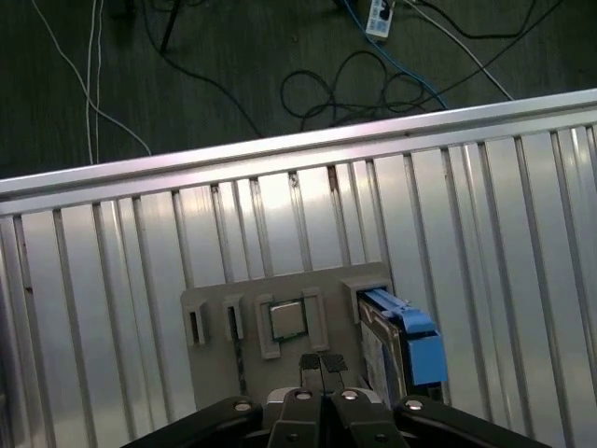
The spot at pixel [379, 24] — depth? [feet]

The camera is 4.0 ft from the spot at pixel [379, 24].

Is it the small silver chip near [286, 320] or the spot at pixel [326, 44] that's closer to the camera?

the small silver chip near [286, 320]

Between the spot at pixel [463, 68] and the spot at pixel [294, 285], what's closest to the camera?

I'd say the spot at pixel [294, 285].

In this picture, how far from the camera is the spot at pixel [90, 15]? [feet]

Depth: 4.0 ft.

